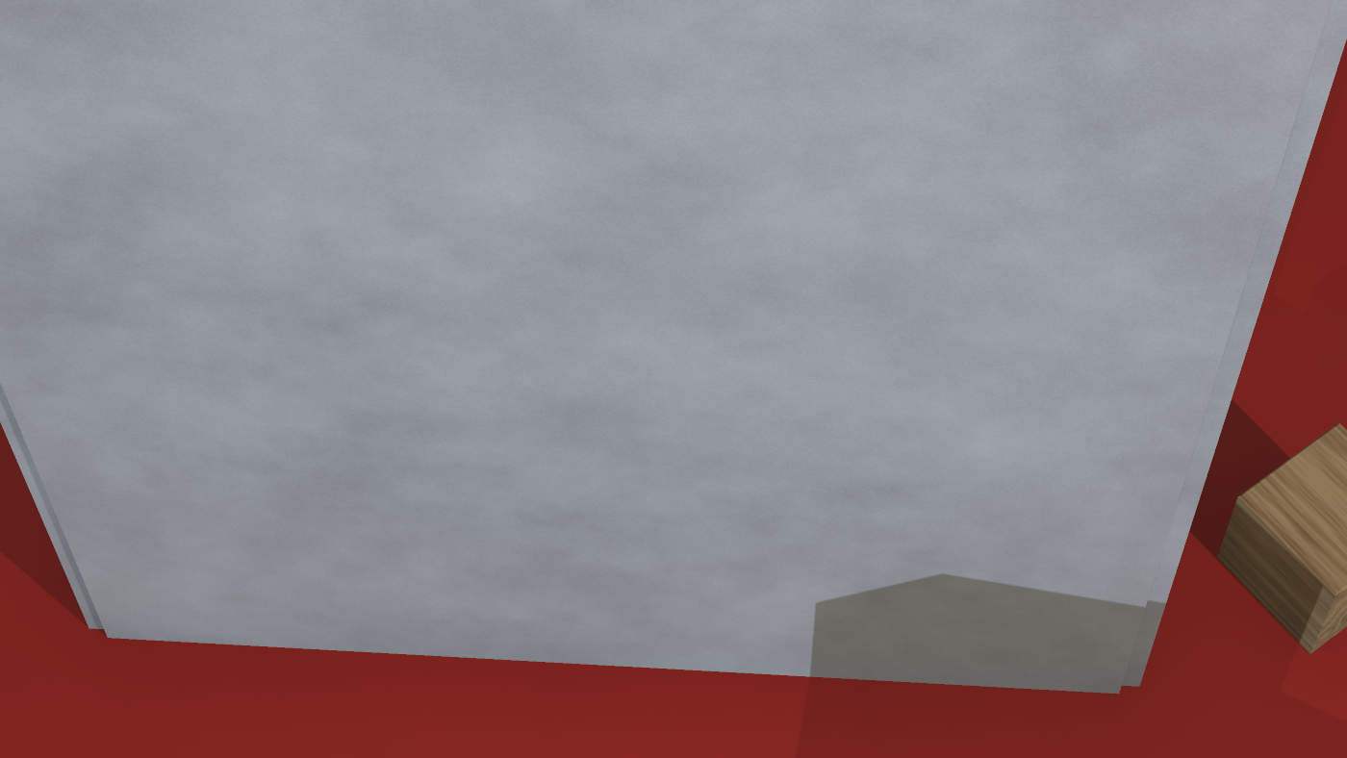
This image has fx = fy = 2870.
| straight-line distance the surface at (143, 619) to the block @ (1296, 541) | 0.435 m |
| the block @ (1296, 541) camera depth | 1.068 m |
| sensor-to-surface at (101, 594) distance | 1.076 m |
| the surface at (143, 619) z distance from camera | 1.093 m |
